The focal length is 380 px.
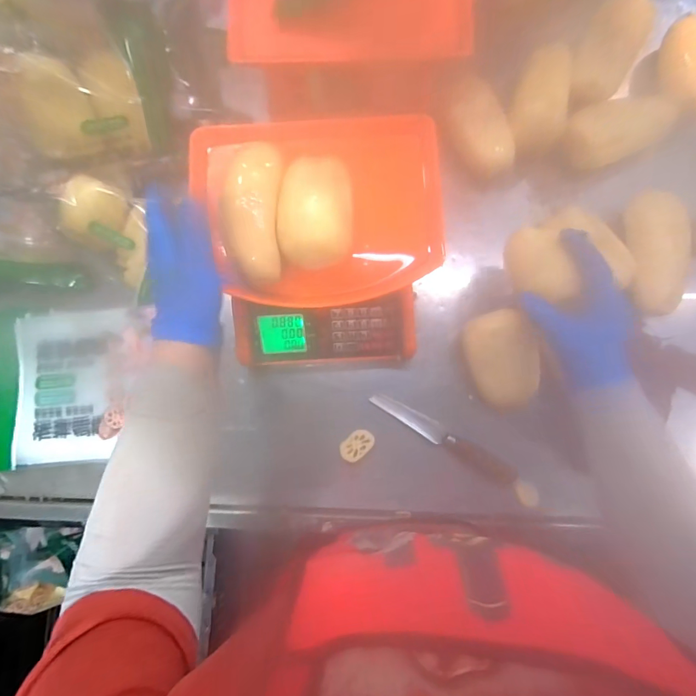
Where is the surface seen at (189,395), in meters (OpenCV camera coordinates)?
(-0.136, 0.041, 0.330)

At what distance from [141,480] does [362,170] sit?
37.0 cm

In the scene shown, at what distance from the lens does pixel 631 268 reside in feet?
1.669

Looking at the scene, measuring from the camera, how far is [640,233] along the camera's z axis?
20.23 inches

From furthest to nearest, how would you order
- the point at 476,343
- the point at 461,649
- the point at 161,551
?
1. the point at 476,343
2. the point at 161,551
3. the point at 461,649

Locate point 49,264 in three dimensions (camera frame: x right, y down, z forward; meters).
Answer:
(-0.406, -0.114, 0.523)

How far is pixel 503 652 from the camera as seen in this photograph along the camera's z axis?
19.9 centimetres

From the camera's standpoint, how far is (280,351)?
0.507m

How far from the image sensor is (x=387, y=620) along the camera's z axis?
22.1 centimetres

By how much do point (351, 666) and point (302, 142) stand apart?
444mm

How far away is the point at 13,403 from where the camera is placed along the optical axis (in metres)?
0.521

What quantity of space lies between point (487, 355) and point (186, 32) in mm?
561

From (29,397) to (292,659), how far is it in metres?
0.527

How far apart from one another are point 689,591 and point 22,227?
2.857ft

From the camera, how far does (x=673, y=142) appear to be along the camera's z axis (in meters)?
0.536

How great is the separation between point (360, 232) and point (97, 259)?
0.355 meters

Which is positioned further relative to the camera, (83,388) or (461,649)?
(83,388)

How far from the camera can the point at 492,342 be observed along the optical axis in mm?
478

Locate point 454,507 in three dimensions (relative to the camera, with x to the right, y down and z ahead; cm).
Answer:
(14.6, 21.8, 52.7)

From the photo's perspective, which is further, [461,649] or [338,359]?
[338,359]

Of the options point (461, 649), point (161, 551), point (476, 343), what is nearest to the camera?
point (461, 649)

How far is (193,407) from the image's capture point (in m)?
0.331

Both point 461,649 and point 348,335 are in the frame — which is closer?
point 461,649
